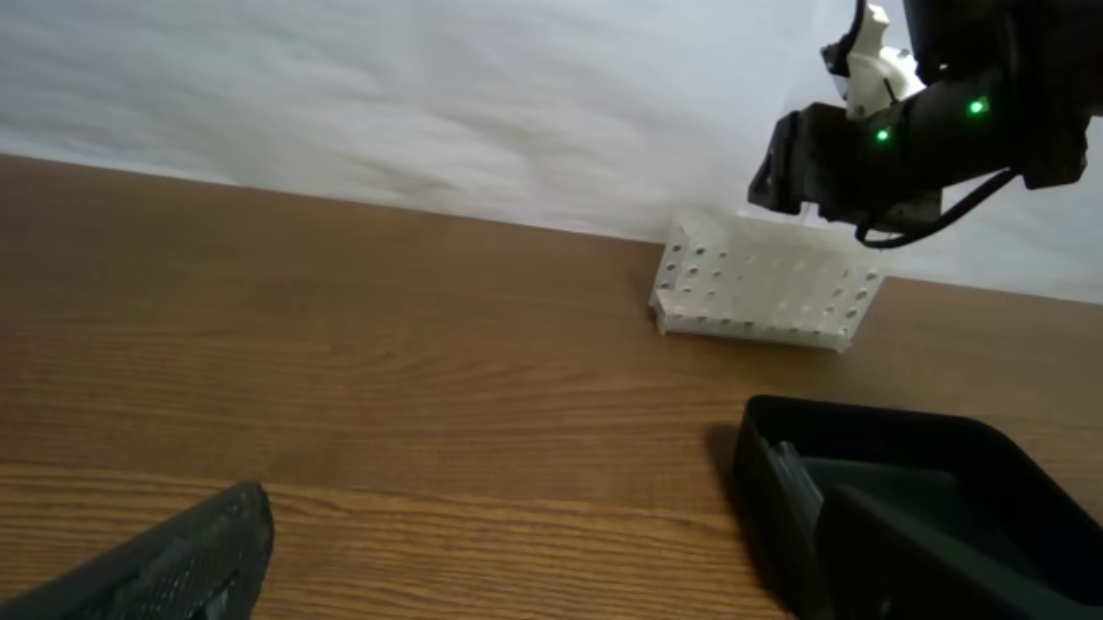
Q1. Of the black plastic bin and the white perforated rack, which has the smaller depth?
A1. black plastic bin

